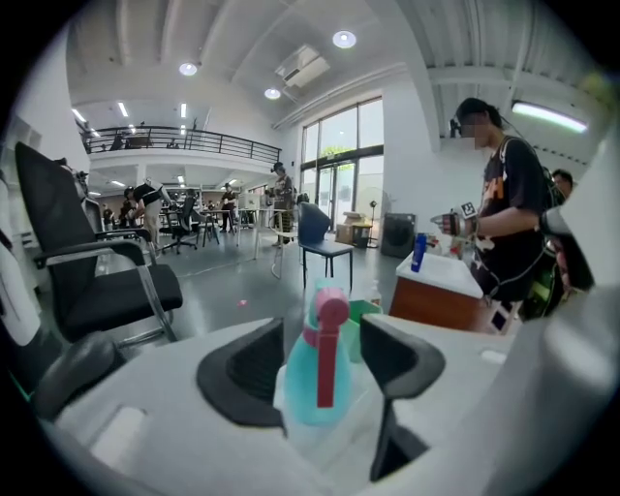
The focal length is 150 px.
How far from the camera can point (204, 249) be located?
226.5cm

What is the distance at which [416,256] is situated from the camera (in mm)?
610

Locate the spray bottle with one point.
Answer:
[317,367]

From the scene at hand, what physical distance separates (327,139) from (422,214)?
3703mm

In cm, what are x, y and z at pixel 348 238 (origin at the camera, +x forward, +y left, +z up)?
(330.6, -77.2, 16.7)

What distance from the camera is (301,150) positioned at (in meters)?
4.780

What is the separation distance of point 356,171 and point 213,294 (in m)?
4.152

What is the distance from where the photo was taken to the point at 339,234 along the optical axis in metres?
3.468

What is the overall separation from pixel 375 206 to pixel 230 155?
4.784m

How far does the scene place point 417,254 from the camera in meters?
0.604

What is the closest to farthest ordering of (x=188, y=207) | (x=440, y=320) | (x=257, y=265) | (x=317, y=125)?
(x=440, y=320) → (x=257, y=265) → (x=188, y=207) → (x=317, y=125)

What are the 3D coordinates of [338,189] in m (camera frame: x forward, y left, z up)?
(4.238, -0.723, 1.723)

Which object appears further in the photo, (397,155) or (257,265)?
(397,155)

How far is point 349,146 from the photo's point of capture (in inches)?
146.38

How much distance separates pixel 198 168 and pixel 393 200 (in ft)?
19.165

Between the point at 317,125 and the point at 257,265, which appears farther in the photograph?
the point at 317,125

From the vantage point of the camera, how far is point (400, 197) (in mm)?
2888

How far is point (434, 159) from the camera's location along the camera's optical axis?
88.49 inches
